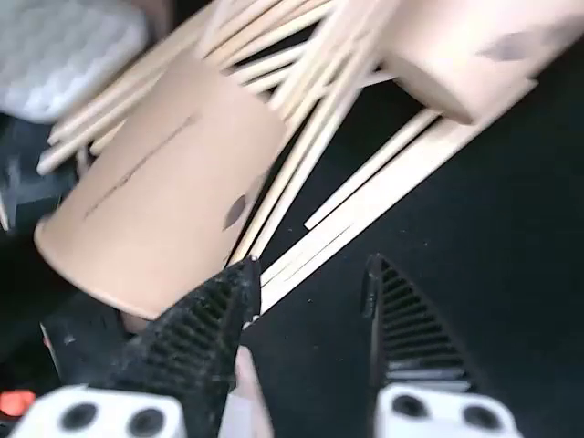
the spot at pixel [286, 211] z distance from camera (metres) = 0.208
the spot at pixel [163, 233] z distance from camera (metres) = 0.145
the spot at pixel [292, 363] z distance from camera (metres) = 0.228
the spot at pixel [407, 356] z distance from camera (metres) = 0.091
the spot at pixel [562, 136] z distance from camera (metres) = 0.209
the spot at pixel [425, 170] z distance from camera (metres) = 0.205
